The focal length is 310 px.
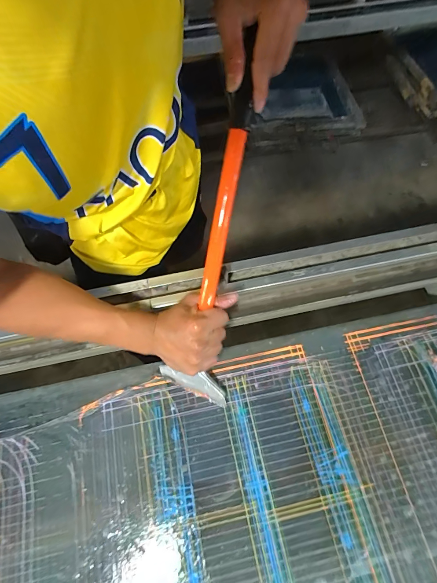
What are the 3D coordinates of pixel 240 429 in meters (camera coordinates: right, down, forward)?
(0.030, 0.185, 0.419)

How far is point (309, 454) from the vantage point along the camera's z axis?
1.339 ft

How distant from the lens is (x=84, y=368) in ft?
4.037

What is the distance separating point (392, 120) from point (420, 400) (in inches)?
70.35

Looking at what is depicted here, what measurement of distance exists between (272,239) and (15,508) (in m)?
1.353

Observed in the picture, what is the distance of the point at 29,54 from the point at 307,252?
0.413m

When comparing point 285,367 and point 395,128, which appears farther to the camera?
point 395,128

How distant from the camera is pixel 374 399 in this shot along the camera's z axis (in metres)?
0.440

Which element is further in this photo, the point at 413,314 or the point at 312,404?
the point at 413,314

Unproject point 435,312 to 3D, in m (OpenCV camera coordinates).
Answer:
(0.332, 0.032, 0.486)

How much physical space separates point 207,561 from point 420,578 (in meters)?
0.242

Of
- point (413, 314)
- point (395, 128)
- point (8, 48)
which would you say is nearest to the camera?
point (8, 48)

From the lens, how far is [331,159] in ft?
5.460

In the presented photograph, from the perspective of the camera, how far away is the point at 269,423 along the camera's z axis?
0.424 meters

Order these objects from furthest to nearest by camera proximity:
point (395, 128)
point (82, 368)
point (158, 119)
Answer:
1. point (395, 128)
2. point (82, 368)
3. point (158, 119)

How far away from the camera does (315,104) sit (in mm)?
1502

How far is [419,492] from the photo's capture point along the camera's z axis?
0.392 meters

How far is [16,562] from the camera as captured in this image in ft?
1.191

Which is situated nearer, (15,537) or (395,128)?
(15,537)

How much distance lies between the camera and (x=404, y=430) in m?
0.420

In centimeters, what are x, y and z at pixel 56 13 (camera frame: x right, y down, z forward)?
(-9.4, -16.1, 18.1)

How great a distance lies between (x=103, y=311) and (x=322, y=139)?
1413 millimetres

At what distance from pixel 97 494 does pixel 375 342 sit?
1.420ft
